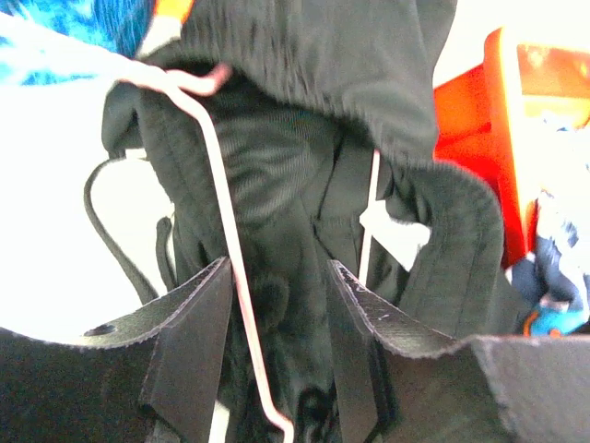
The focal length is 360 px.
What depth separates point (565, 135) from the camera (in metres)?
0.31

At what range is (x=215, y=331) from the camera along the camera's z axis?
4.35 inches

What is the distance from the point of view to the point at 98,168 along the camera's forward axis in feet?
0.60

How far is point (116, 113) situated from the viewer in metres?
0.17

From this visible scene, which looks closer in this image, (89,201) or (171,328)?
(171,328)

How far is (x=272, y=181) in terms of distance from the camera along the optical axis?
17.8cm

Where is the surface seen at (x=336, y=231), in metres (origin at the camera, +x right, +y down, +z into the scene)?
(0.024, 0.004, 0.204)

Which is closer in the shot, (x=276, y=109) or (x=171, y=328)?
(x=171, y=328)

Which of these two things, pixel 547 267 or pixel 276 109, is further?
pixel 547 267

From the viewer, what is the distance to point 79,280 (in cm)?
17.8

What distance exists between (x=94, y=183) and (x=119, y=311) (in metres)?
0.07

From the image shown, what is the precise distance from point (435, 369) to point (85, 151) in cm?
19.3

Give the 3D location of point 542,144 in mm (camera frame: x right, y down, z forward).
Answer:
(193, -61, 276)

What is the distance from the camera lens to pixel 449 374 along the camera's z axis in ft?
0.12

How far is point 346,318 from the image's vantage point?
8.8 cm

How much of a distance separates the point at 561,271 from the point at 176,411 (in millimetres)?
213

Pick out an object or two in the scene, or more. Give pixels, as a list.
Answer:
- pink hanger [228, 222]
